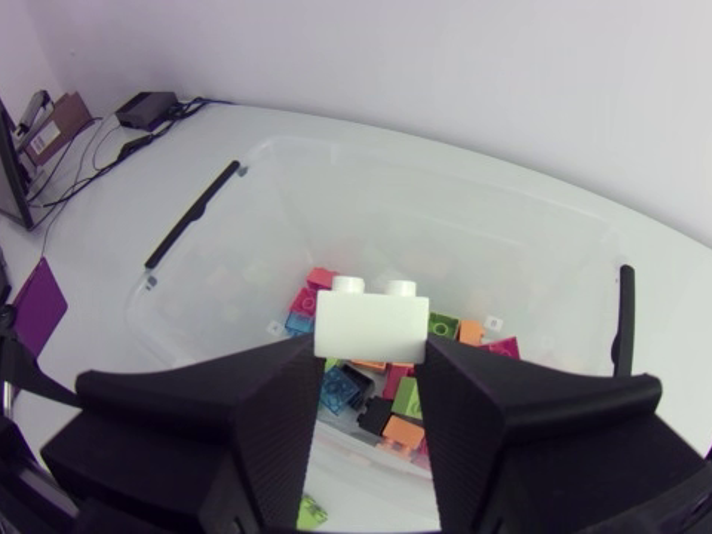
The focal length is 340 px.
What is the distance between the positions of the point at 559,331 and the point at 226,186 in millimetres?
268

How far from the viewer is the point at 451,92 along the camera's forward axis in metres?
0.433

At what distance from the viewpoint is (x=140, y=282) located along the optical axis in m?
0.192

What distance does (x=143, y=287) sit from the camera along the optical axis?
191 mm

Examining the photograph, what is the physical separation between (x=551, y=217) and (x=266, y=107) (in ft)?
2.149

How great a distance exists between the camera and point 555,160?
421 millimetres

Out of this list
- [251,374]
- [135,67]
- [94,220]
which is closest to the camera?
[251,374]

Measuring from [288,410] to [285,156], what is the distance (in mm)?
229

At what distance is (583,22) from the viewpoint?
0.247 metres

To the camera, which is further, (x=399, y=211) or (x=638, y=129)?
(x=638, y=129)

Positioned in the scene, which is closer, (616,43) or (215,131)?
(616,43)

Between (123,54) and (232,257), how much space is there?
109.3 cm

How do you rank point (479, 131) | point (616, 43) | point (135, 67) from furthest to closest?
point (135, 67) > point (479, 131) > point (616, 43)

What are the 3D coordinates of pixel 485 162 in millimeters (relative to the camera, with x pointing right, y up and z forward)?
(196, 157, 466)

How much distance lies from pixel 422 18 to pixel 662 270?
478mm

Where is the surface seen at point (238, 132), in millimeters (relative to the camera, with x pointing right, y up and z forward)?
(-241, 267, 613)

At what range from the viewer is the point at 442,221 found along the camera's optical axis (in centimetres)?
23.5

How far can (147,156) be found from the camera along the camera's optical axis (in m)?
0.640

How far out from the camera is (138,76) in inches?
32.25

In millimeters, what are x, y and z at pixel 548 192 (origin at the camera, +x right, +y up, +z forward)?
(273, 105, 417)

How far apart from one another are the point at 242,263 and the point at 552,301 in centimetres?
25.1

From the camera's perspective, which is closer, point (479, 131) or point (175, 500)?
point (175, 500)

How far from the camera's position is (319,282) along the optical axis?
1.130ft
